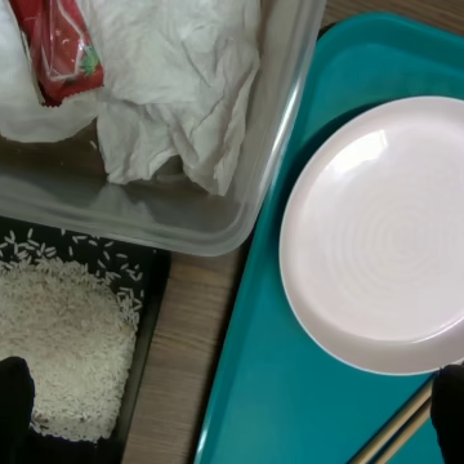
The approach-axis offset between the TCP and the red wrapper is 163 millimetres.
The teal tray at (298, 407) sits 243 millimetres from the gripper's fingertips.
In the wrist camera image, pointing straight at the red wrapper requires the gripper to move up.
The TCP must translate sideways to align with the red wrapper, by 87 millimetres to the left.
